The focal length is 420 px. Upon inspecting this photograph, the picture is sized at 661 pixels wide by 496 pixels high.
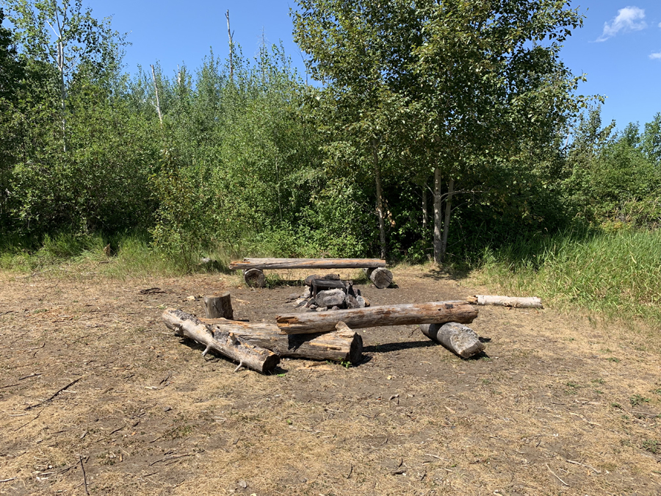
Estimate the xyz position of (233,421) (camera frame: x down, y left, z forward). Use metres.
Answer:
(1.54, 0.86, 3.73)

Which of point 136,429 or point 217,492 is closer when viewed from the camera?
point 217,492

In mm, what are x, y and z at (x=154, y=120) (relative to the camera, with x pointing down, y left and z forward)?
(-4927, 6821, 16297)

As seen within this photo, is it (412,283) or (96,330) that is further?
(412,283)

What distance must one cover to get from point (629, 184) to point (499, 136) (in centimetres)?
859

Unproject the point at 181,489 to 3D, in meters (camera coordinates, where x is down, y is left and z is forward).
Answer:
(1.64, 1.01, 2.85)

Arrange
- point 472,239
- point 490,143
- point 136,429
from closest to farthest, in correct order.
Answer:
point 136,429
point 490,143
point 472,239

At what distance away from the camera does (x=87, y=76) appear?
547 inches

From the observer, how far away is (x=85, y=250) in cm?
1184

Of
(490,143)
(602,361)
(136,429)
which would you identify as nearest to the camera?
(136,429)

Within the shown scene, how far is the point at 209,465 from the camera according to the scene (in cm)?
311

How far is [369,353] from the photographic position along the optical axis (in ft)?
18.0

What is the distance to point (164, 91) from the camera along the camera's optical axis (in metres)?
41.1

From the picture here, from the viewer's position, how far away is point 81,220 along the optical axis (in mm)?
12828

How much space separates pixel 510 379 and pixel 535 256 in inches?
238

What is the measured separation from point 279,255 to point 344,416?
309 inches

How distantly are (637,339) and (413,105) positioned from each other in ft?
19.2

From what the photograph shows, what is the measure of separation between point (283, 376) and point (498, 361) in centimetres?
268

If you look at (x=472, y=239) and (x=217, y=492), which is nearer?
(x=217, y=492)

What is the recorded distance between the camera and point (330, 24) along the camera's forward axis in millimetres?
10328

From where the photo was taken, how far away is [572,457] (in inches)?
129

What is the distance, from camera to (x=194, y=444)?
11.1 ft

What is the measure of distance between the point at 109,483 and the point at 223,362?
2174 millimetres
